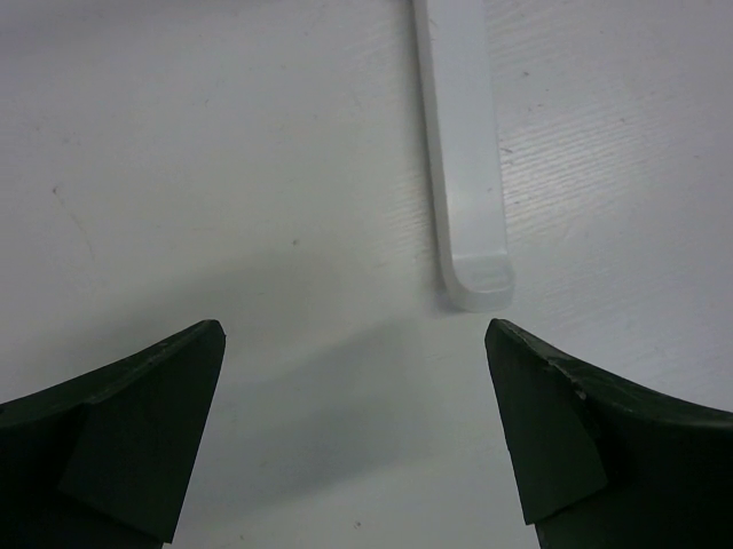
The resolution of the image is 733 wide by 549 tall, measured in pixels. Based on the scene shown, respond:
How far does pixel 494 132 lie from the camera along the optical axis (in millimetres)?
206

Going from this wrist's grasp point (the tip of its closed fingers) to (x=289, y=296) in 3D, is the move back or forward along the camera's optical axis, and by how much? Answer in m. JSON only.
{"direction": "forward", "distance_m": 0.075}

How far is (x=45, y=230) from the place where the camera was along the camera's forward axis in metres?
0.220

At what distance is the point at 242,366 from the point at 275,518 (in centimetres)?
8.1

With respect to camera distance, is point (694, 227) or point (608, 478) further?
point (694, 227)

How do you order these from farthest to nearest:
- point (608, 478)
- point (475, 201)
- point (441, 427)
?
point (441, 427)
point (475, 201)
point (608, 478)

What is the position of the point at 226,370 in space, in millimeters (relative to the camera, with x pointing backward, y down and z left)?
(-226, 45, 72)

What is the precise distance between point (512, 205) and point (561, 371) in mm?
145

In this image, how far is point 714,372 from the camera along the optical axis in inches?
9.12

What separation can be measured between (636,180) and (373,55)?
0.148 m

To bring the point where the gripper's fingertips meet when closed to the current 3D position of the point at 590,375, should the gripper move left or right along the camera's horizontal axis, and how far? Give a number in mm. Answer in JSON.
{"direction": "right", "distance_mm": 52}

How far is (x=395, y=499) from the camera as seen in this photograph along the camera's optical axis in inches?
9.06

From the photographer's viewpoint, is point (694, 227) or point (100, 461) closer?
point (100, 461)

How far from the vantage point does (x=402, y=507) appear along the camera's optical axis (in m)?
0.231

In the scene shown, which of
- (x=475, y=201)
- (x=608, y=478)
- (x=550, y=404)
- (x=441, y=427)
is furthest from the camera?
(x=441, y=427)

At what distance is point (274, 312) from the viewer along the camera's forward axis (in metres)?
0.225

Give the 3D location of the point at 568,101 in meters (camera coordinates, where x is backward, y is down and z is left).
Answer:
(-0.225, -0.091, -0.101)

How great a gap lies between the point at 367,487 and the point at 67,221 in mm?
203

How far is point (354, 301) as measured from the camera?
0.740ft

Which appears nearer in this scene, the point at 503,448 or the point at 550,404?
the point at 550,404

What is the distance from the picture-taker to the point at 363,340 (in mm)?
226

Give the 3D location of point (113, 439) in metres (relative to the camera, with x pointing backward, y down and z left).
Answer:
(-0.087, 0.031, 0.050)

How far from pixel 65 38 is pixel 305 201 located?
5.56 inches

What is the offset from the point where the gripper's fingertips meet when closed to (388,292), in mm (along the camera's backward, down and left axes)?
(-76, -11, -16)

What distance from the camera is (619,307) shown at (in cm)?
22.9

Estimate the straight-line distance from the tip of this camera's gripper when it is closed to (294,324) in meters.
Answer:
0.083

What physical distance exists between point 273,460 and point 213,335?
11.3 centimetres
